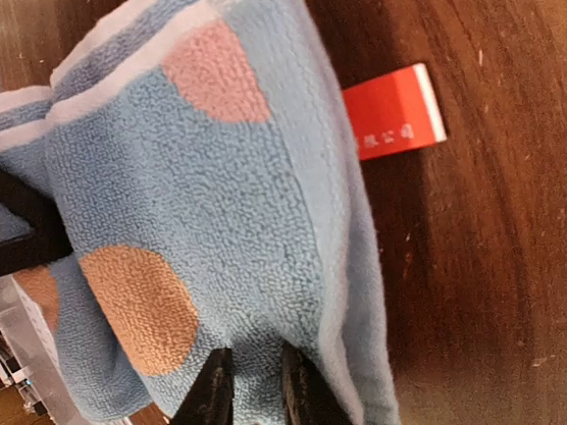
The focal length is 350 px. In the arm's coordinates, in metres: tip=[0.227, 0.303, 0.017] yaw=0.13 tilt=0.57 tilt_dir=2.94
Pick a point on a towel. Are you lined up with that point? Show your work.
Towel: at (189, 142)
Where the gripper would land: (259, 363)
Error right in the picture ≈ -0.013 m
Error up in the picture ≈ 0.064 m
Picture right, in the arm's axes = (cos(yaw), sin(yaw)) = (cos(0.13), sin(0.13)) = (0.992, 0.130)
Picture up, in the arm's axes = (-sin(yaw), cos(yaw)) = (-0.130, 0.992)
Move = error right × picture right + error up × picture up = -0.013 × (0.992, 0.130) + 0.064 × (-0.130, 0.992) = (-0.021, 0.062) m
Goal = tip + move = (0.227, 0.303) + (-0.021, 0.062) = (0.206, 0.365) m
Length of the move = √((-0.021)² + 0.062²) = 0.065 m
Lined up (within 0.02 m)? 0.065 ≥ 0.02, so no
